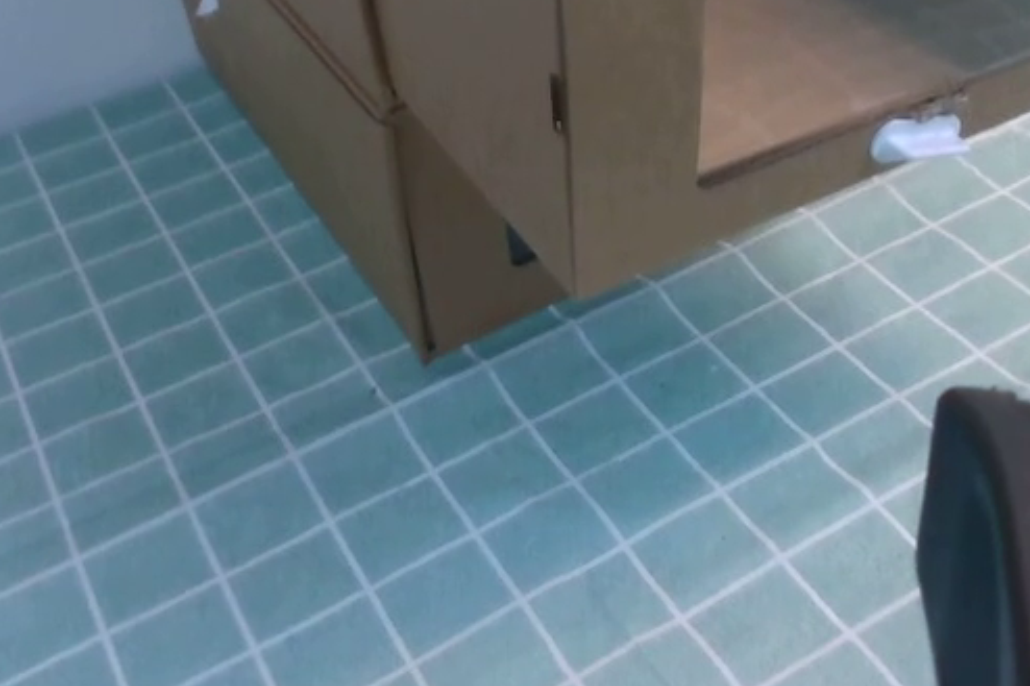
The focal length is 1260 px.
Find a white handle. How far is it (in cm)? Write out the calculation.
Pixel: (908, 138)
Edge pixels: (872, 146), (959, 132)
Size in the image = √((959 − 872)² + (146 − 132)²) = 88 px
True size ≈ 3.3 cm
Depth = focal length × true size / size in the image = 1260 × 3.3 / 88 = 47.2 cm
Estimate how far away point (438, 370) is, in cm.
58.1
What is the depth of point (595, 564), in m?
0.49
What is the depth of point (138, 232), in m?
0.68
